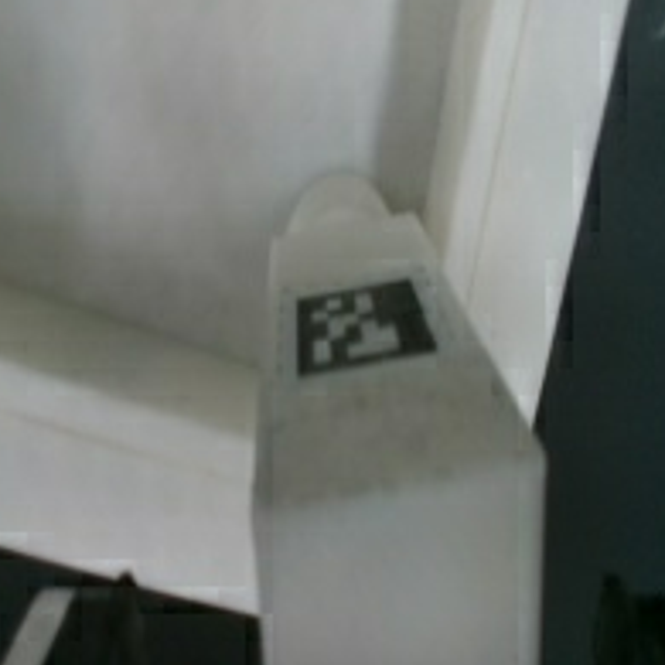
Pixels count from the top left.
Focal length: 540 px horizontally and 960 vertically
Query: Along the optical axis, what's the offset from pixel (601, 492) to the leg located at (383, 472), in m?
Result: -0.107 m
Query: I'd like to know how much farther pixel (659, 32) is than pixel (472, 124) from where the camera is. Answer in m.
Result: 0.026 m
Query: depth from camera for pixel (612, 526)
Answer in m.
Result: 0.168 m
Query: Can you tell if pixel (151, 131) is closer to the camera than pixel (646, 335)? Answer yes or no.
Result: yes
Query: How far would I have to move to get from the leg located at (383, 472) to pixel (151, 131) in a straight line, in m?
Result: 0.098 m
